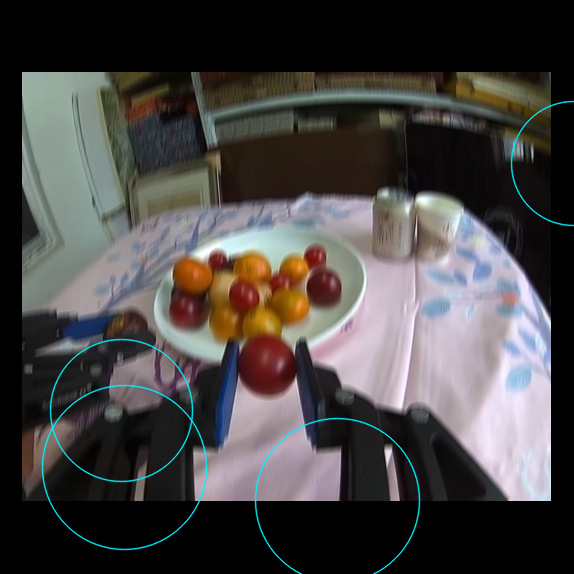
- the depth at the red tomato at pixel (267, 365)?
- 11.0 cm
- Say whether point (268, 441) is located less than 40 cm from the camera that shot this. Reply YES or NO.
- YES
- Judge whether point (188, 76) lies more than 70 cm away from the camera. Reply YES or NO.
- YES
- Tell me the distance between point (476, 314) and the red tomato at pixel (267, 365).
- 25.2 cm
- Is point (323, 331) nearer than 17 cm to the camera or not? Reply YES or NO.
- NO
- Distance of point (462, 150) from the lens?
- 69.8 cm
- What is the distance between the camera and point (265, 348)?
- 11.5 cm
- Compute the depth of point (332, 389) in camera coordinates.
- 8.6 cm
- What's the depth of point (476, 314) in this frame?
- 22.6 cm
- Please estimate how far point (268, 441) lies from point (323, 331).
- 11.5 cm
